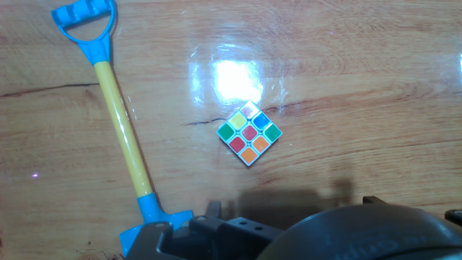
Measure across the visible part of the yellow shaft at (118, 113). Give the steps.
Physical span ≈ 17.2 cm
Edge pixels: (101, 62), (145, 194)
Span in the image = sqrt((145 - 101)^2 + (194 - 62)^2) = 139 px
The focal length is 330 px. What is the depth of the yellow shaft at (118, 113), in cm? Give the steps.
Depth = focal length * physical span / span in the image = 330 * 17.2 / 139 = 40.8 cm
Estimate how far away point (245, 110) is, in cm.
37.2
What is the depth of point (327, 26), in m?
0.42
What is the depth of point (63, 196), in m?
0.43
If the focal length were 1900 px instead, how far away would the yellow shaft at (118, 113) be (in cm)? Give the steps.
Depth = focal length * physical span / span in the image = 1900 * 17.2 / 139 = 235.1 cm
